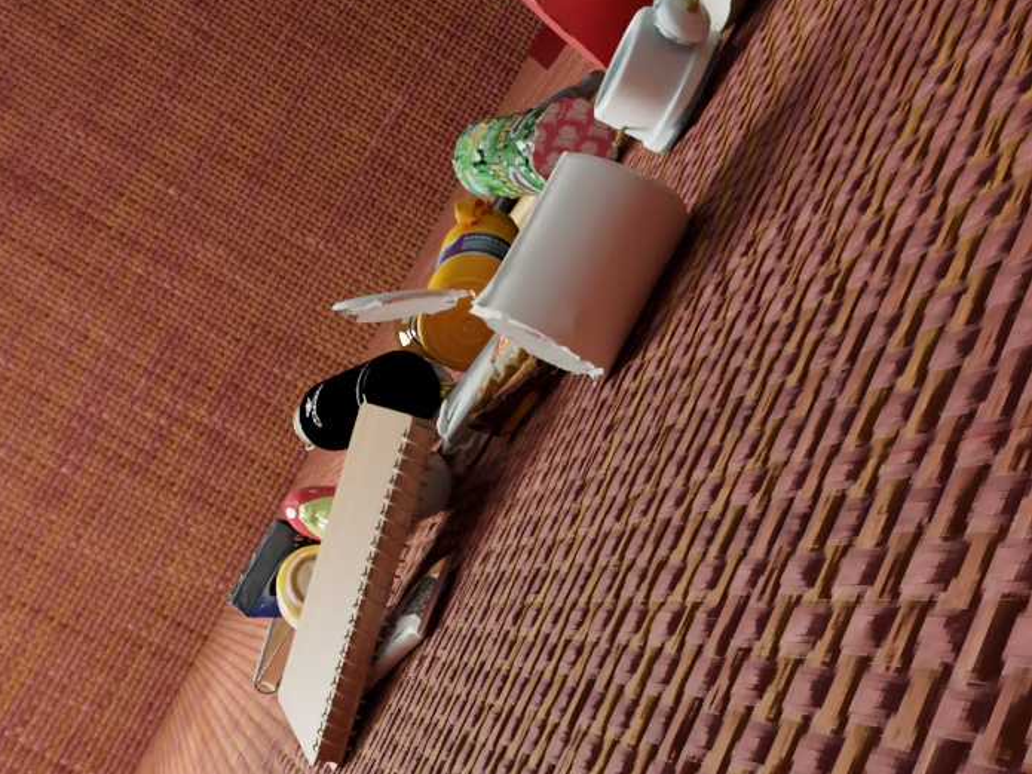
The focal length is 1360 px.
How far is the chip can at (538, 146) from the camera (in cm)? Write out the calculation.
Edges: (455, 175), (615, 131)
Physical size across the line of sight: about 13.6 cm
Size in the image = sqrt((615 - 455)^2 + (175 - 131)^2) = 166 px
Depth = focal length * physical size / size in the image = 1360 * 13.6 / 166 = 111.4 cm
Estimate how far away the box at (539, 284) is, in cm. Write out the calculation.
Edges: (337, 304), (609, 369)
Physical size across the line of sight: about 14.0 cm
Size in the image = sqrt((609 - 337)^2 + (369 - 304)^2) = 280 px
Depth = focal length * physical size / size in the image = 1360 * 14.0 / 280 = 68.0 cm
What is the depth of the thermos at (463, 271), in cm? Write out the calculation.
Edges: (491, 200), (434, 362)
Physical size across the line of sight: about 14.2 cm
Size in the image = sqrt((491 - 434)^2 + (362 - 200)^2) = 172 px
Depth = focal length * physical size / size in the image = 1360 * 14.2 / 172 = 112.3 cm
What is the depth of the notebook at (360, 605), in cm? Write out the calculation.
Edges: (404, 413), (305, 757)
Physical size across the line of sight: about 22.5 cm
Size in the image = sqrt((404 - 305)^2 + (757 - 413)^2) = 358 px
Depth = focal length * physical size / size in the image = 1360 * 22.5 / 358 = 85.5 cm
